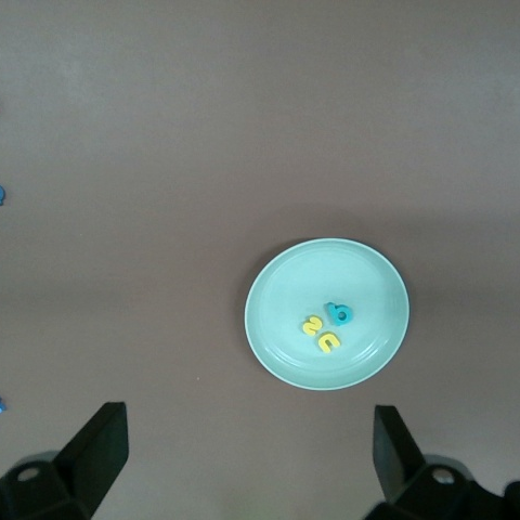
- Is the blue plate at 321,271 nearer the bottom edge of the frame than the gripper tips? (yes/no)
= no
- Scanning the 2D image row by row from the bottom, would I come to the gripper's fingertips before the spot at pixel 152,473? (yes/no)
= no
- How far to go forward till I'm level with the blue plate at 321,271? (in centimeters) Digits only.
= 34.6
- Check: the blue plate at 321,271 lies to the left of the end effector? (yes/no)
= no
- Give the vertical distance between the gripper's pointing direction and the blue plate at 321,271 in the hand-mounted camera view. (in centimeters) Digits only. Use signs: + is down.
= -0.8
